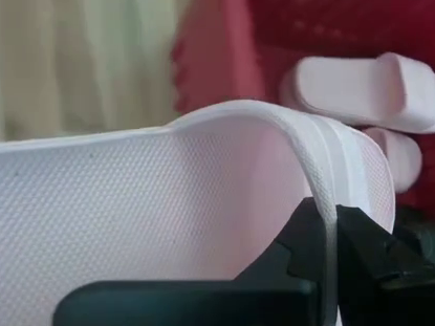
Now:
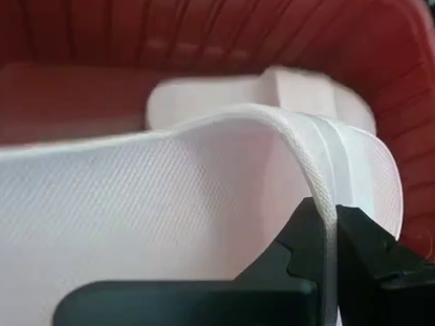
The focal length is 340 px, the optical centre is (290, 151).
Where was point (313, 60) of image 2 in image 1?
[402, 49]
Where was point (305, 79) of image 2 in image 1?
[415, 66]
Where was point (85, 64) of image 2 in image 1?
hidden
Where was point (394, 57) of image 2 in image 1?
out of view
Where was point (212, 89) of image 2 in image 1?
[341, 69]
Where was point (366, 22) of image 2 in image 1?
out of view
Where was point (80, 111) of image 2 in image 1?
hidden
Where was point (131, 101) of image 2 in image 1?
[266, 73]
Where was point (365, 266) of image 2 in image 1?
on the gripper
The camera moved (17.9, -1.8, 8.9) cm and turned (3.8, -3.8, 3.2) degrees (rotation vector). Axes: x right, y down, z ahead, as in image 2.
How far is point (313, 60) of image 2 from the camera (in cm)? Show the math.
Match in image 1: (402, 49)
Lens distortion: small
Corrected for the turn = (402, 49) rotated by (-3.8, 3.8, -3.2) degrees = (420, 64)
Parallax in x = 420 − 313 = 107 px
Pixels from centre = 420 − 290 = 130 px
Depth = (focal length × move right − pixels from centre × move ahead) ÷ parallax = (340 × 17.9 − 130 × 8.9) ÷ 107 = (6086 − 1157) ÷ 107 = 4929 ÷ 107 = 46.1 cm
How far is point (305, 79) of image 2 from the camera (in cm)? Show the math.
Match in image 1: (415, 66)
Lens distortion: small
Corrected for the turn = (415, 66) rotated by (-3.8, 3.8, -3.2) degrees = (435, 80)
Parallax in x = 435 − 305 = 130 px
Pixels from centre = 435 − 290 = 145 px
Depth = (focal length × move right − pixels from centre × move ahead) ÷ parallax = (340 × 17.9 − 145 × 8.9) ÷ 130 = (6086 − 1290.5) ÷ 130 = 4795.5 ÷ 130 = 36.9 cm
